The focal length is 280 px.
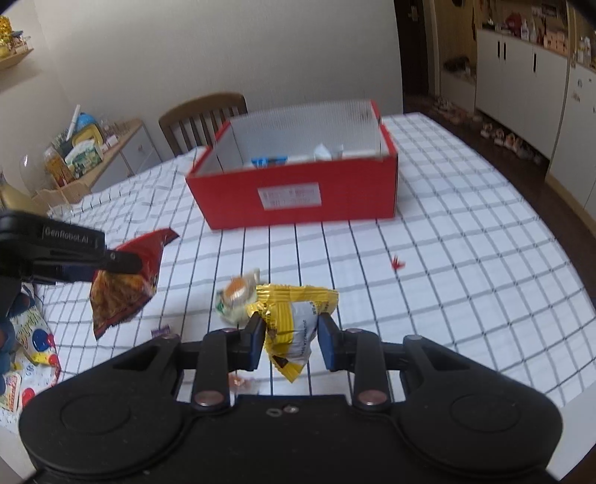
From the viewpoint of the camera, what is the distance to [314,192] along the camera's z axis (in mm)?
346

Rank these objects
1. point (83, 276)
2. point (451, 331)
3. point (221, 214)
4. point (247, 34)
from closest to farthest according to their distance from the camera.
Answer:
point (83, 276), point (451, 331), point (221, 214), point (247, 34)

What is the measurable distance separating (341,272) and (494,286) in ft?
0.632

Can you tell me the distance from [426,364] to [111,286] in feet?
0.760

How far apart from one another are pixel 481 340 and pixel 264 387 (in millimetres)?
230

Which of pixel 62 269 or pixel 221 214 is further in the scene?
pixel 221 214

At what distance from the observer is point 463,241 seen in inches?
12.50

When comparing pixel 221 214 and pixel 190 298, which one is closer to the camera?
pixel 190 298

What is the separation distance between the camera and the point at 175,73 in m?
0.962

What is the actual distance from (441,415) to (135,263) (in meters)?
0.229

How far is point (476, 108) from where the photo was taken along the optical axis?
186.8 centimetres

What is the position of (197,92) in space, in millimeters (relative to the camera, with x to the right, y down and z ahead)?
(-431, -732, 1050)

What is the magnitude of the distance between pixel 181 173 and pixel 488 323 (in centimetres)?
64.3

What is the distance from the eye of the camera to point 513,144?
1.583 meters

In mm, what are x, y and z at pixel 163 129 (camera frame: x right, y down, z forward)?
(-607, -588, 1112)

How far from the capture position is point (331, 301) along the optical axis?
155 millimetres

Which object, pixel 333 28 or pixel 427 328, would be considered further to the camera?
pixel 333 28

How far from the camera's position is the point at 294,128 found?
1.593 ft

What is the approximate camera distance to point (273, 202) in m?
0.368

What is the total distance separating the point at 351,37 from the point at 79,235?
51.25 inches

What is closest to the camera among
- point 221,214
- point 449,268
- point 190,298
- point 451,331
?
point 451,331

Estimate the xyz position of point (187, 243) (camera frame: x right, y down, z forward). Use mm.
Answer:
(-167, -16, 423)

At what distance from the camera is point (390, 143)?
31.2 centimetres
